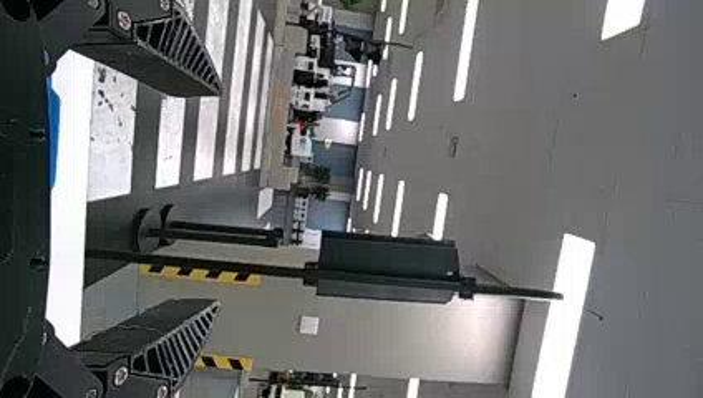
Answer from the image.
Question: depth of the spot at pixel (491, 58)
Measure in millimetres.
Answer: 3503 mm

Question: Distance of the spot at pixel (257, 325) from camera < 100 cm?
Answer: Nope

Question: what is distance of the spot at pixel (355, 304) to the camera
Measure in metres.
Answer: 2.454 m

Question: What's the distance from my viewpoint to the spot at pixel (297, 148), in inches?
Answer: 323.2 in

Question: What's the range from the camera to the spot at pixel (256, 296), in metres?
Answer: 2.403 m

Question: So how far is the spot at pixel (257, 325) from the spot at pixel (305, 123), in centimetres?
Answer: 648.4 cm

